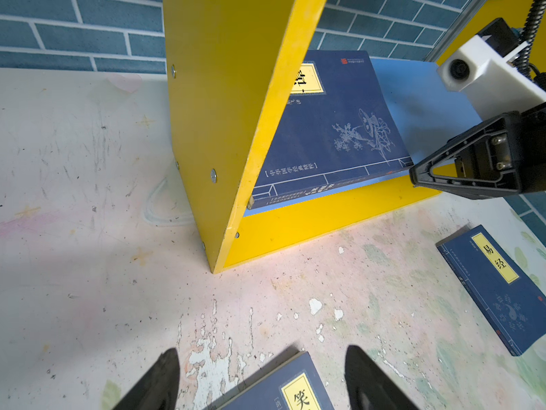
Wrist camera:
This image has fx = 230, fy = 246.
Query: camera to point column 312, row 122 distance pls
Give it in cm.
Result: about 21.2 centimeters
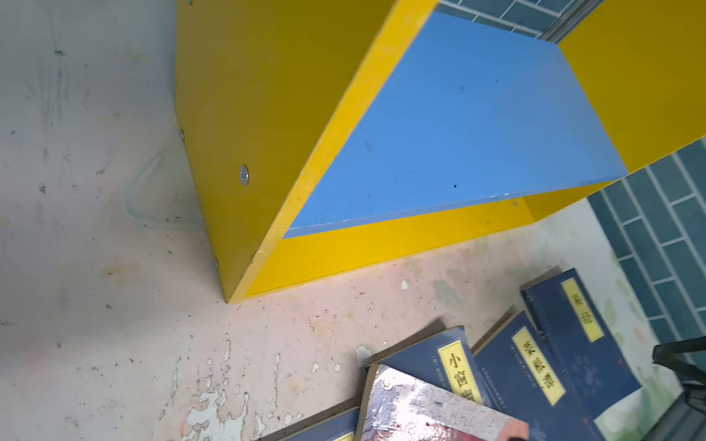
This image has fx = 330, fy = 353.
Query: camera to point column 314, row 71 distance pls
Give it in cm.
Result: about 11.5 centimeters
